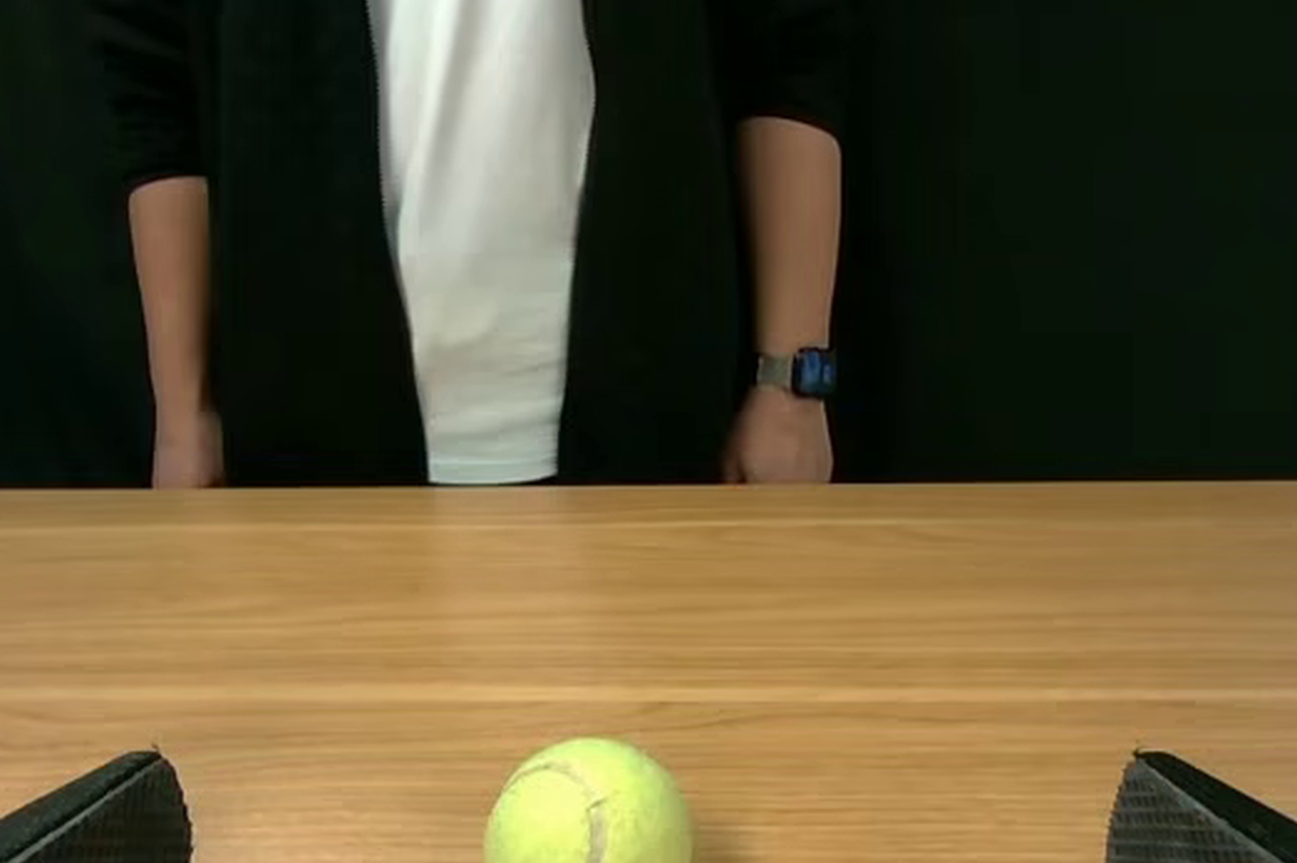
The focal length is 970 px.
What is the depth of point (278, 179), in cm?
63.0
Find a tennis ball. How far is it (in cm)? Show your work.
Position in the image: (591, 829)
Edge pixels: (484, 849), (690, 849)
Size in the image = 690 - 484 = 206 px
Actual size: about 6.3 cm
Distance from the camera = focal length * actual size / size in the image = 970 * 6.3 / 206 = 29.7 cm
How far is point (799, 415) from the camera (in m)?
0.698
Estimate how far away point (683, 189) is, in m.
0.633
